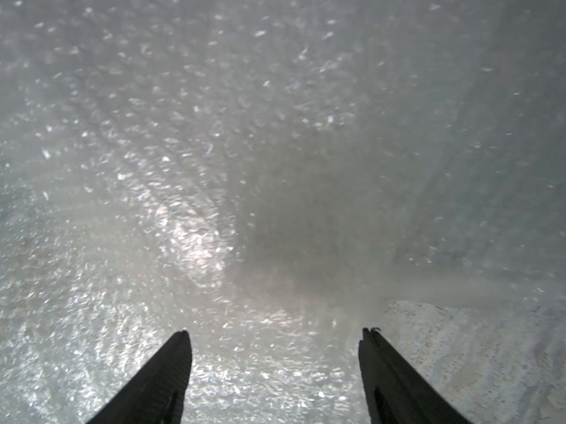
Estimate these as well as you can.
Operator: What is the distance between the camera and the point at (406, 134)? Measure in cm. Tell me briefly.
Robot: Close to 13.6 cm.
Operator: how far away is the point at (6, 80) from the camera in this shot
Measure in cm. Tell me briefly.
Robot: 13.0 cm or so.
Operator: How far does the camera sit from the point at (421, 237)? Measure in cm. Answer in a sentence.
Robot: It's roughly 14.2 cm from the lens.
Operator: At what distance from the camera does the point at (184, 183) appear? Measure in cm. Tell me briefly.
Robot: Maybe 13.6 cm.
Operator: Find the distance between the point at (6, 80) and the point at (83, 317). Measure in cm. Tell me briefly.
Robot: Approximately 14.1 cm.
Operator: Guess how far the point at (292, 372) is from the lens. Measure in cm. Tell me briefly.
Robot: Maybe 15.0 cm.
Operator: Estimate the camera's range to the point at (83, 317). Measure in cm. Answer in a sentence.
Robot: I'd estimate 14.5 cm.
